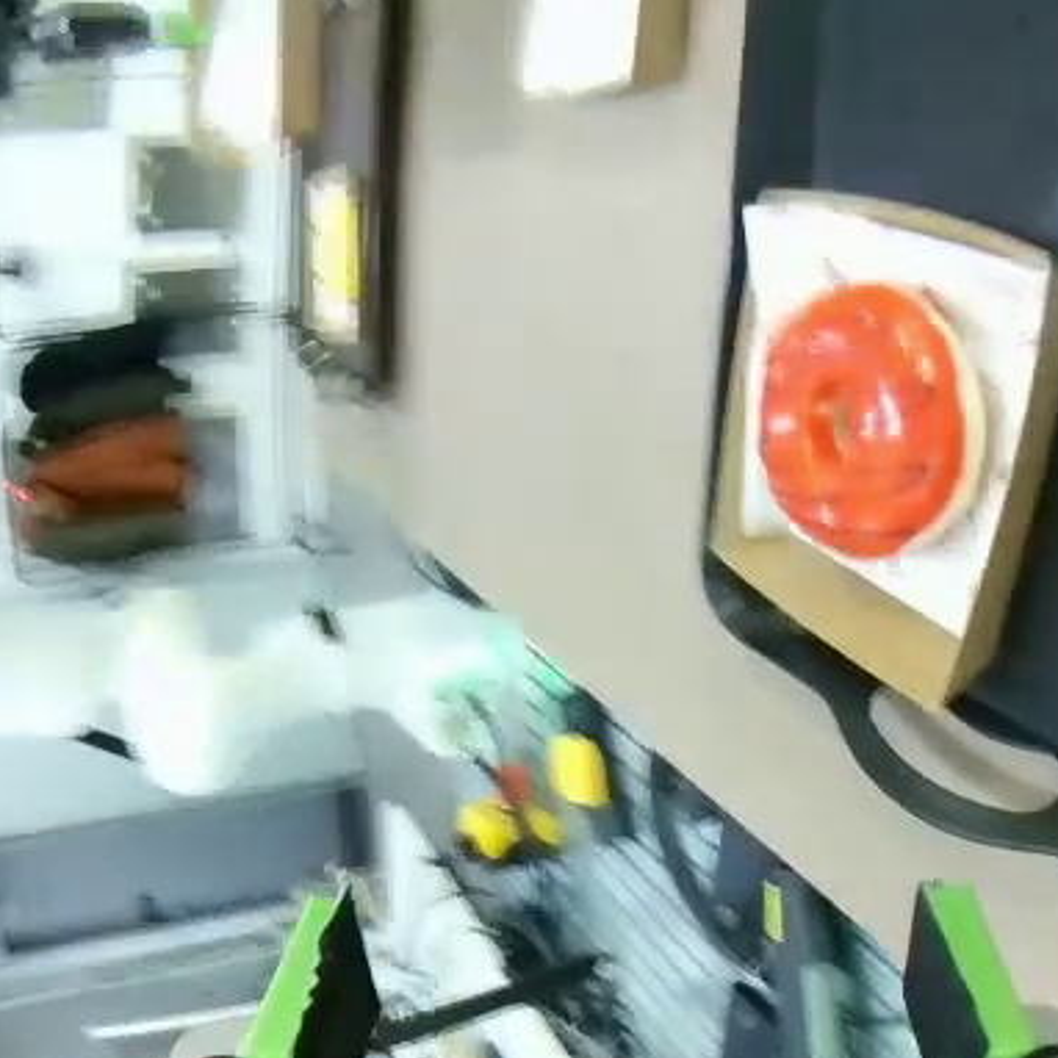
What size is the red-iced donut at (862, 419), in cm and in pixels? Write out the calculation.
Real size ~ 9.3 cm
Edges: (865, 283), (865, 560)
Size in the image = 560 - 283 = 277 px
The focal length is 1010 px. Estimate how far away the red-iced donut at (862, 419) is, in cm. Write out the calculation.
Distance = focal length * real size / size in the image = 1010 * 9.3 / 277 = 33.9 cm
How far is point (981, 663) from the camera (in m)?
0.317
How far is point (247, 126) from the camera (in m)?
0.498
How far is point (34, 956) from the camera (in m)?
3.866
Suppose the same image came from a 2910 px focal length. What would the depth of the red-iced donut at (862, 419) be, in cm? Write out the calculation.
Distance = focal length * real size / size in the image = 2910 * 9.3 / 277 = 97.7 cm
